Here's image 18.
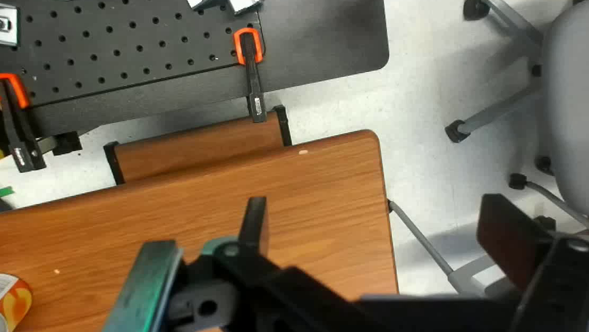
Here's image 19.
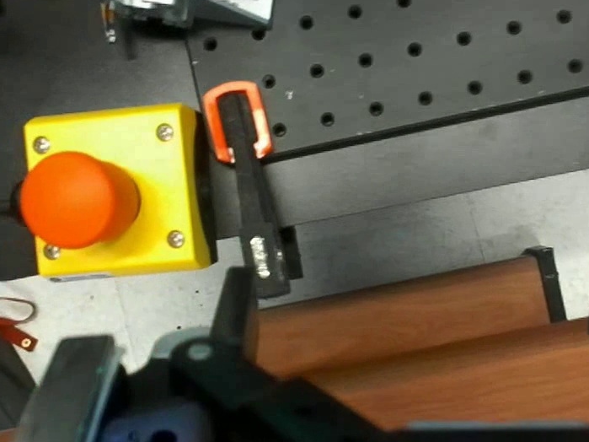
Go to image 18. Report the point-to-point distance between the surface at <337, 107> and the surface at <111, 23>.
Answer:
Roughly 83.2 centimetres.
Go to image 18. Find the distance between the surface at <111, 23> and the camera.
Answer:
The depth is 42.7 centimetres.
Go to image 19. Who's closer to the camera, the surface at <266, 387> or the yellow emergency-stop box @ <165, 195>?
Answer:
The surface at <266, 387>, it seems.
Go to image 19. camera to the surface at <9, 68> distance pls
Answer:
Around 33.3 centimetres.
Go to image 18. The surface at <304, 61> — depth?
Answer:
Close to 46.0 centimetres.
